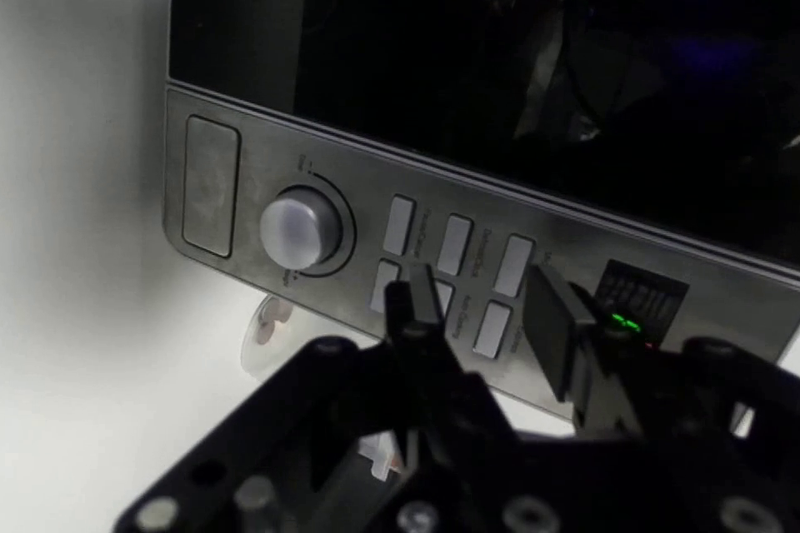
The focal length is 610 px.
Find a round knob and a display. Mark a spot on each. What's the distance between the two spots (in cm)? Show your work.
Round knob: at (301, 227), depth ≈ 22.9 cm
Display: at (642, 300), depth ≈ 19.1 cm
Gap across the image ≈ 11.4 cm
Depth gap = 22.9 − 19.1 = 3.8 cm
Distance = √(gap across the image² + depth gap²) = √(11.4² + 3.8²) = 12.0 cm
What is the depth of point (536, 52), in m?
0.182
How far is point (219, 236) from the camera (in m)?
0.263
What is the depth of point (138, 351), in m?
0.315
